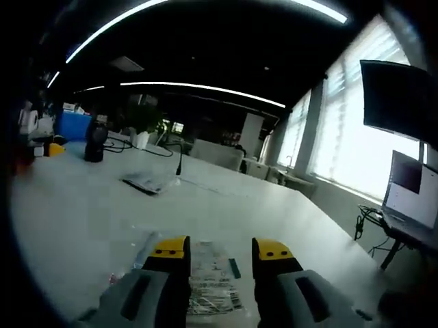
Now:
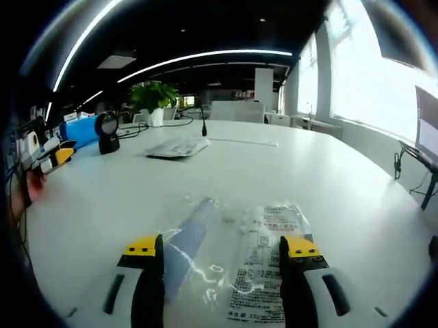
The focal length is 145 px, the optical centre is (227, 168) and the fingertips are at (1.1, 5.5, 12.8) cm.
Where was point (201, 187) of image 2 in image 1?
[160, 224]
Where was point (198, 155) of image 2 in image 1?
[166, 193]
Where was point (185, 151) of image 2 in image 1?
[155, 187]
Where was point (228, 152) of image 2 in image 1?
[192, 198]
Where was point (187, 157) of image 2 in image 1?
[156, 194]
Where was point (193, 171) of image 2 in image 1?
[158, 208]
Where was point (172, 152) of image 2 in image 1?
[145, 185]
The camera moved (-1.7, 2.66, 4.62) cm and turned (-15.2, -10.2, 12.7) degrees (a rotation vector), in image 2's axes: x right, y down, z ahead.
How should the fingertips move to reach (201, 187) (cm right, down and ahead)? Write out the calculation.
In image 1: (160, 224)
Lens distortion: too large to triangulate
Depth by eye ≈ 20.8 cm
Right of the camera = (x − centre x) × depth / focal length = (201 − 227) × 20.8 / 145 = -3.7 cm
Down from the camera = (y − centre y) × depth / focal length = (187 − 168) × 20.8 / 145 = 2.7 cm
From the fingertips = (right, down, depth) − fingertips = (-3.7, 2.7, 20.8) − (1.1, 5.5, 12.8) = (-4.8, -2.8, 8.0) cm
Would the fingertips close on that exact spot? no
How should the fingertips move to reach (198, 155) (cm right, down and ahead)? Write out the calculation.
In image 1: (166, 193)
Lens distortion: small
With the camera's turn undone = (166, 193) rotated by (15.2, 10.2, -12.7) degrees = (198, 163)
Parallax in y = 163 − 155 = 8 px, too small to triangulate
Depth by eye ≈ 33.1 cm
Right of the camera ≈ -6.8 cm
Down from the camera ≈ -3.0 cm
From the fingertips = (right, down, depth) − fingertips = (-6.8, -3.0, 33.1) − (1.1, 5.5, 12.8) = (-7.9, -8.5, 20.3) cm
Would the fingertips close on that exact spot? no
